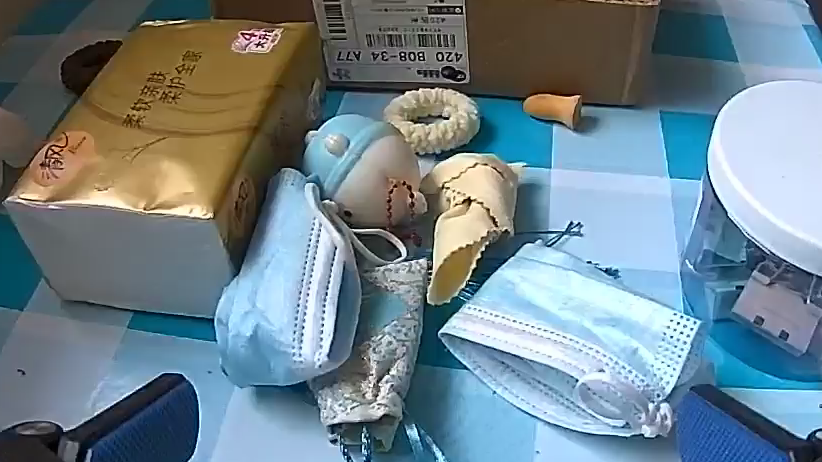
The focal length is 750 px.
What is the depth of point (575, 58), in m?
0.358
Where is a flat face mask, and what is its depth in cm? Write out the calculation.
Position in the image: (565, 344)
Edges: (536, 417), (611, 276)
Apparent size = √((611 − 536)² + (417 − 276)²) = 160 px
Physical size ≈ 5.6 cm
Depth = focal length × physical size / apparent size = 750 × 5.6 / 160 = 26.2 cm
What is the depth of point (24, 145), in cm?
34.7
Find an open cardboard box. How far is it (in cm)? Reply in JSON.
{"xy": [495, 49], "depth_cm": 36.0}
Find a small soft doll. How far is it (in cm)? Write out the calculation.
Position in the image: (367, 169)
Edges: (326, 121), (409, 227)
Apparent size = √((409 − 326)² + (227 − 121)²) = 135 px
Physical size ≈ 5.5 cm
Depth = focal length × physical size / apparent size = 750 × 5.5 / 135 = 30.6 cm
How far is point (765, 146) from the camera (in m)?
0.247
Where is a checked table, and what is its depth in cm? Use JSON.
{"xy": [565, 169], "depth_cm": 34.4}
